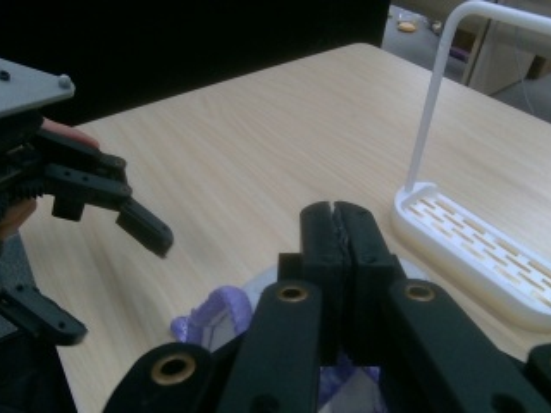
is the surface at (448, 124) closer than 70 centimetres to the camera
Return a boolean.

True

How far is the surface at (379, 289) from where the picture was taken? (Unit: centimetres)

Around 7.6 centimetres.

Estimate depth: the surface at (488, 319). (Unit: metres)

Around 0.277 metres.

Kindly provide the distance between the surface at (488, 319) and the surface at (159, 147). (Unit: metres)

Around 0.376 metres.

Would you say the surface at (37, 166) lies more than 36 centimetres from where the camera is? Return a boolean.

False

